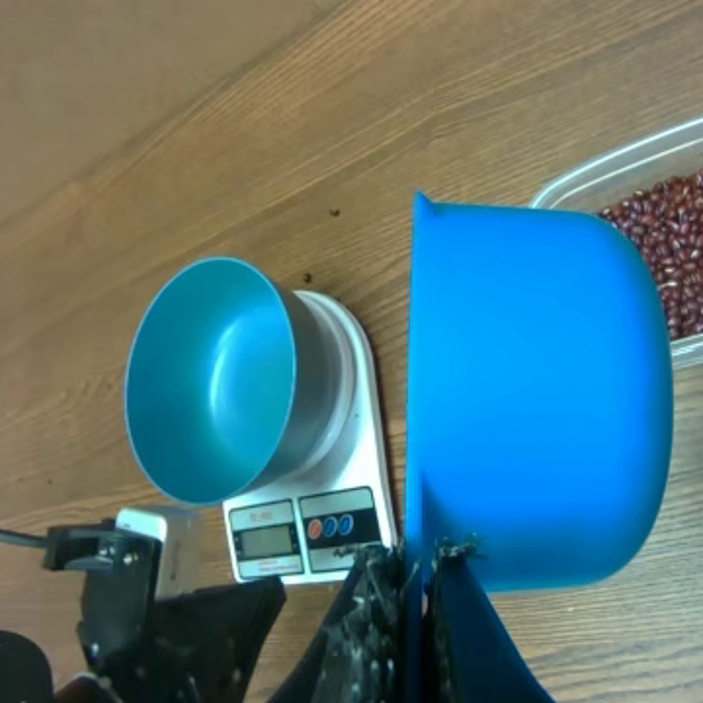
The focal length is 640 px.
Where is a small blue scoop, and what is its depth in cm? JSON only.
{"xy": [539, 364], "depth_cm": 9.6}
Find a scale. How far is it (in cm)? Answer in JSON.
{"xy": [319, 514], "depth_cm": 46.0}
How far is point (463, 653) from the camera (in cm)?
6.2
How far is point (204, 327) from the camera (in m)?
0.485
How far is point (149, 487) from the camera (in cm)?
58.6
